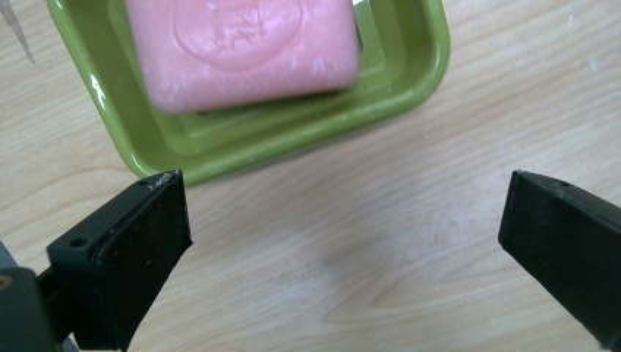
(1) In this picture, how far from the camera is the surface at <46, 178>?
Solution: Roughly 16.1cm.
(2) Give the pixel coordinates of the worktop. Don't guess: give 'none' if it isn't shown.
Solution: <366, 242>
(3) Point to a green dish. Don't guess: give 'none' if it isn't shown.
Solution: <409, 81>
(4) Compare the surface at <506, 276> with the surface at <31, 272>: which one is closer to the camera?
Solution: The surface at <31, 272>.
